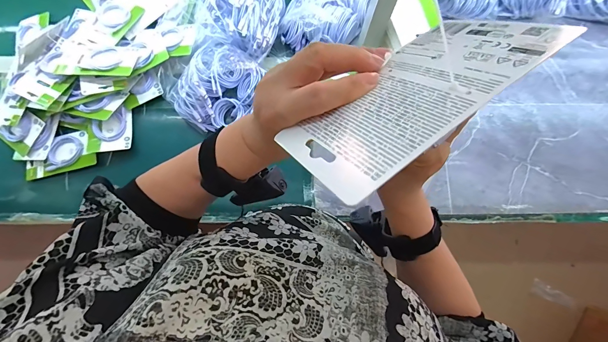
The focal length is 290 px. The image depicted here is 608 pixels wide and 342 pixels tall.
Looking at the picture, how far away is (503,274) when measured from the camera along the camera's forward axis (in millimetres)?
1529

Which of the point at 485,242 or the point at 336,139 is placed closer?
the point at 336,139

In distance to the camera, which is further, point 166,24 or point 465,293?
point 166,24

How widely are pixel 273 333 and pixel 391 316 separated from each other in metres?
0.094

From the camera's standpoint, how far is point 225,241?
0.255 m

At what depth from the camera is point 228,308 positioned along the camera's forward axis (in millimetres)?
215

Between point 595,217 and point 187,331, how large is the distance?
99.3 cm

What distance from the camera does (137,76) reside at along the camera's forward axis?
77.6cm

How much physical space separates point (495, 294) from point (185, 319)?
6.033ft

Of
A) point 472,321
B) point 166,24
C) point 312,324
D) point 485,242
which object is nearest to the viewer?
point 312,324

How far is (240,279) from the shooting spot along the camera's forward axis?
231mm

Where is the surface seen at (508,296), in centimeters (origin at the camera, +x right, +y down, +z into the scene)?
(106.2, 65.2, 152.2)

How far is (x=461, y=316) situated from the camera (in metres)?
0.331

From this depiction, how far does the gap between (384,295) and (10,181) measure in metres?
0.989

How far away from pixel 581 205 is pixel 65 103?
1327 mm

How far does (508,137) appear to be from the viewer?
0.778 metres

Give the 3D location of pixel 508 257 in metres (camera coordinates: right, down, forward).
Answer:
(1.058, 0.451, 1.519)

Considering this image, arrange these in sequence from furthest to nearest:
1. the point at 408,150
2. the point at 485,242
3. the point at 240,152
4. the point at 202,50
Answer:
the point at 485,242
the point at 202,50
the point at 240,152
the point at 408,150

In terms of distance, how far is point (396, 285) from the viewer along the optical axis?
0.838 ft

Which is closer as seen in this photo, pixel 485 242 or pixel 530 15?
pixel 530 15

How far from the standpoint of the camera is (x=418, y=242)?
325mm

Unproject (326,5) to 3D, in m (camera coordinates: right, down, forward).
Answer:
(0.058, -0.426, 0.757)

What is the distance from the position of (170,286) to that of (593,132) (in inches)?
41.49
